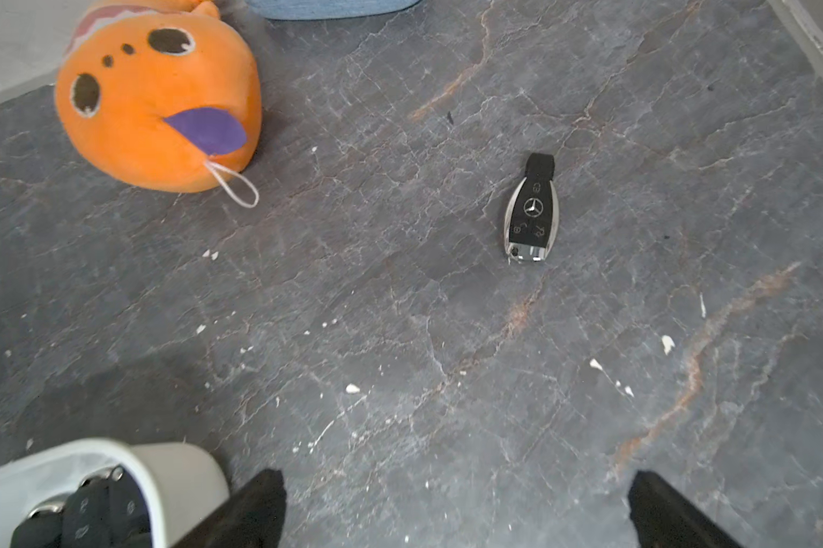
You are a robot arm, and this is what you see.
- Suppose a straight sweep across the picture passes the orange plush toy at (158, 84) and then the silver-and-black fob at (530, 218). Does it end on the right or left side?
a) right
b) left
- a)
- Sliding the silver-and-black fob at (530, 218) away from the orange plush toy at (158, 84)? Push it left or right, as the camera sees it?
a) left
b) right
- b)
